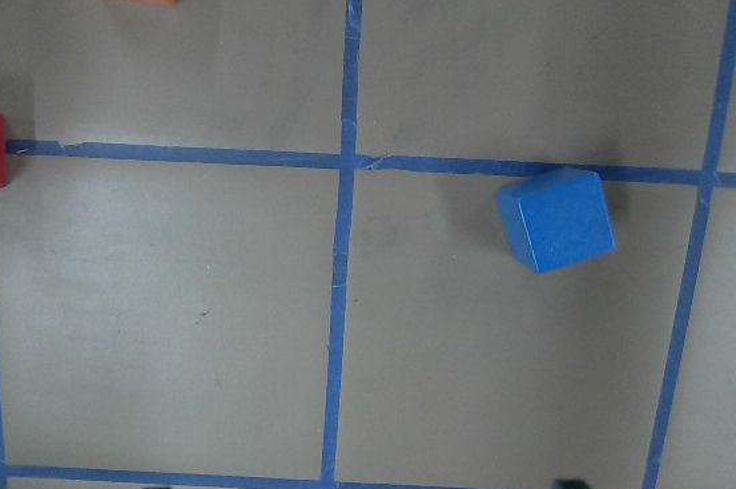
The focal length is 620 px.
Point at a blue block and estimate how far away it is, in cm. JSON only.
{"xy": [556, 222], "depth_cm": 36.3}
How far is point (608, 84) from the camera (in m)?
0.392
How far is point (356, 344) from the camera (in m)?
0.434
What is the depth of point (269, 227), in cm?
41.7
